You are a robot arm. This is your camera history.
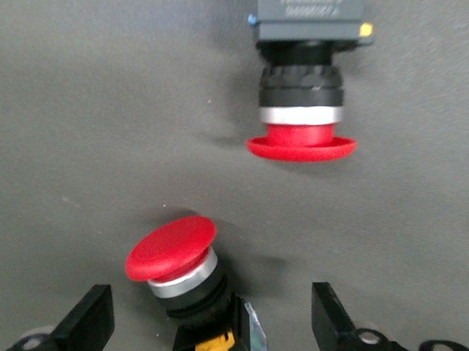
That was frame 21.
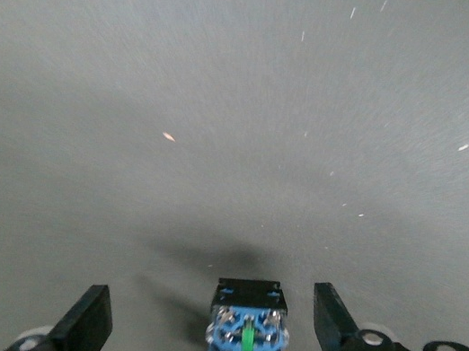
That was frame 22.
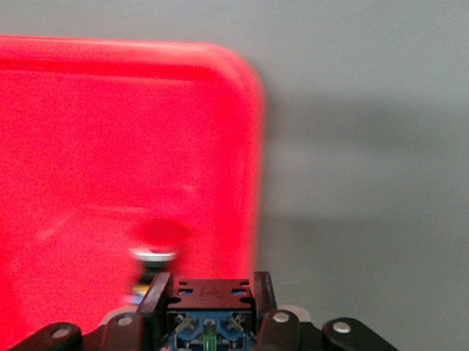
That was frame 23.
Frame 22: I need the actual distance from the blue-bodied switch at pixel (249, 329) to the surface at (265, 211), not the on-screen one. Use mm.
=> around 57 millimetres
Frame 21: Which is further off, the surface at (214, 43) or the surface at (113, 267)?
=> the surface at (113, 267)
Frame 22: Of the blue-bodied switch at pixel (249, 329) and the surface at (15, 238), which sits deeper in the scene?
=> the surface at (15, 238)
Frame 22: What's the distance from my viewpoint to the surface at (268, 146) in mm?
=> around 175 millimetres
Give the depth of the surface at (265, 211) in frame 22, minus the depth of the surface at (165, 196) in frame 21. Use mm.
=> 26 millimetres
